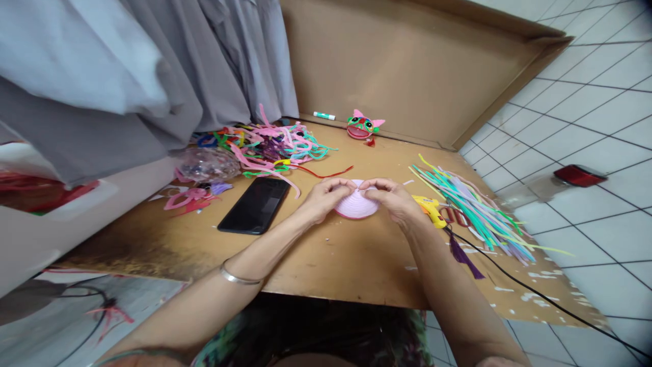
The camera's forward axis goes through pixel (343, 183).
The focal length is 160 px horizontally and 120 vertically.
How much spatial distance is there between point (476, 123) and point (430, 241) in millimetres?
812

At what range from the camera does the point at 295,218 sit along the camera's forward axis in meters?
0.226

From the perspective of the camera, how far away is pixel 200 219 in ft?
0.952

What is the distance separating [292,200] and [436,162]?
1.903ft

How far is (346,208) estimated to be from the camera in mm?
296

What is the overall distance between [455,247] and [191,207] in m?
0.554

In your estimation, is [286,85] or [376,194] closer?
[376,194]

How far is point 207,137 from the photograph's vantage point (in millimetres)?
322

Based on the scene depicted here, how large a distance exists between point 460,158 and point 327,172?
0.648 meters

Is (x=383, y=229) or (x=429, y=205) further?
(x=429, y=205)

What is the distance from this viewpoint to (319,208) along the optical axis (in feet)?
0.767

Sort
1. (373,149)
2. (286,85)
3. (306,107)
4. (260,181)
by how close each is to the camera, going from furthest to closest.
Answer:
(306,107)
(373,149)
(286,85)
(260,181)

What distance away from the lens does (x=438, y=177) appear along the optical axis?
0.535m

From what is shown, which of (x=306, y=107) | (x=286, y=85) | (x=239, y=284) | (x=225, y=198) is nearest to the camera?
(x=239, y=284)

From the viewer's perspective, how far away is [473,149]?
2.341 ft

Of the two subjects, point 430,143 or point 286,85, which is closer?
point 286,85

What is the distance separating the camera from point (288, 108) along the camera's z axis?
533 millimetres

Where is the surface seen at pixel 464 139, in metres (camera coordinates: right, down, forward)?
(0.569, -0.276, 0.752)

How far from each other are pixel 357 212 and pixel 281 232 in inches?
5.33

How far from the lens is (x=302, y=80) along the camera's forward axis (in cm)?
64.4

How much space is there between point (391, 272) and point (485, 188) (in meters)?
0.548

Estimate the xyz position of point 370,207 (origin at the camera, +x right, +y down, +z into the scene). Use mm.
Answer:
(47, 58, 294)

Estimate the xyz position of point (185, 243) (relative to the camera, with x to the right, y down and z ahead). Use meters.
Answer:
(-0.259, 0.129, 0.258)
